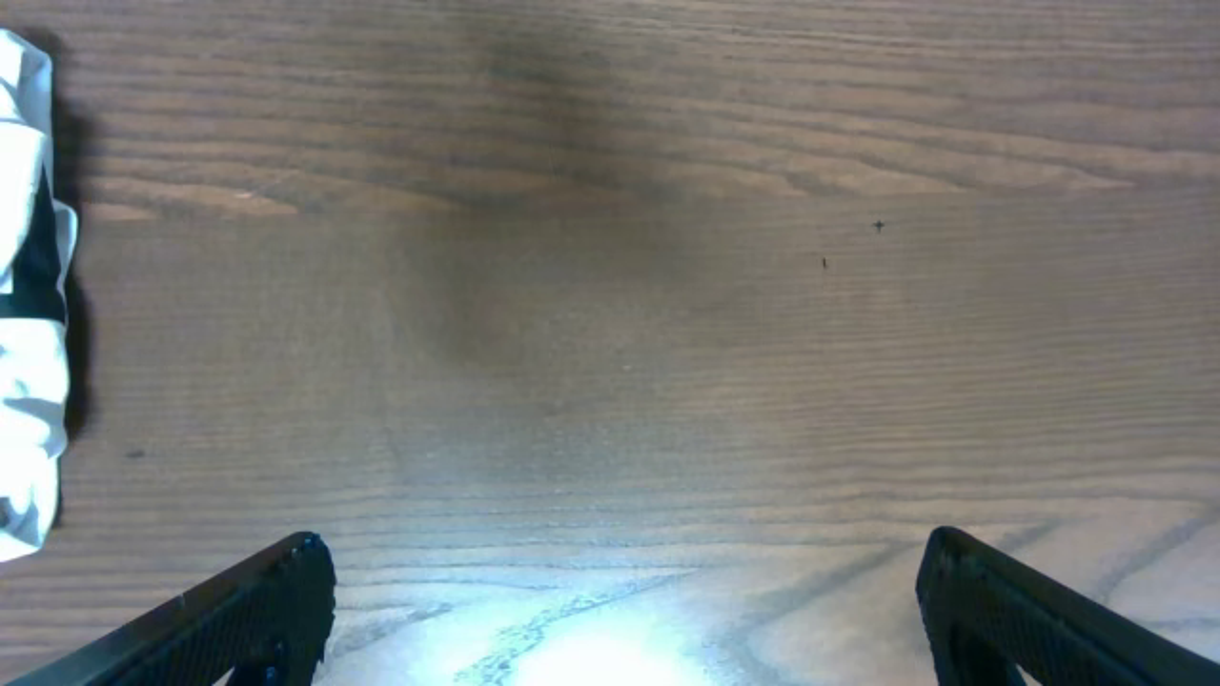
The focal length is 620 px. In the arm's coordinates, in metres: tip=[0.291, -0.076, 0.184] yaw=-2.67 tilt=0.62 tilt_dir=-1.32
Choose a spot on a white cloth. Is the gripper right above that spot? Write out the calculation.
White cloth: at (35, 218)
Going straight down, the gripper lands at: (544, 478)
Error right in the image ≈ -0.208 m
Error up in the image ≈ 0.104 m
Image right, in the arm's axes = (cos(yaw), sin(yaw)) = (cos(-2.67), sin(-2.67)) = (-0.891, -0.454)
Image up, in the arm's axes = (-sin(yaw), cos(yaw)) = (0.454, -0.891)
Move = error right · image right + error up · image up = -0.208 · (-0.891, -0.454) + 0.104 · (0.454, -0.891) = (0.233, 0.002) m
Goal = tip + move = (0.291, -0.076) + (0.233, 0.002) = (0.524, -0.074) m
Distance to move = √(0.233² + 0.002²) = 0.233 m
Lined up (within 0.02 m)? 0.233 ≥ 0.02, so no
